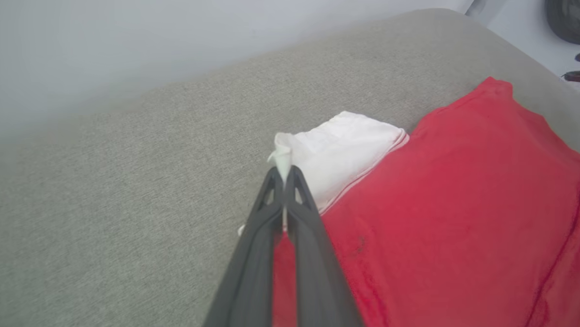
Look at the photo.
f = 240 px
[request] Compute the norm of the vector from the spot at (x=544, y=141) to the spot at (x=87, y=8). Use centimeters.
[reply] 64.5 cm
[request] Given the spot at (x=142, y=144) and the spot at (x=87, y=8), return the one farther from the camera.
[reply] the spot at (x=87, y=8)
[request] Give me the depth of the spot at (x=544, y=141). Use centimeters.
[reply] 29.0 cm
[request] Depth-wise, how much farther is the spot at (x=542, y=5) than the spot at (x=535, y=161), in centimeters?
[reply] 43.6 cm
[request] Answer this for the image: the spot at (x=136, y=174) closer to the camera than the spot at (x=397, y=95)?
[reply] yes
[request] How far does the spot at (x=136, y=174) sit from the spot at (x=542, y=5), in centimeters?
[reply] 124.9 cm
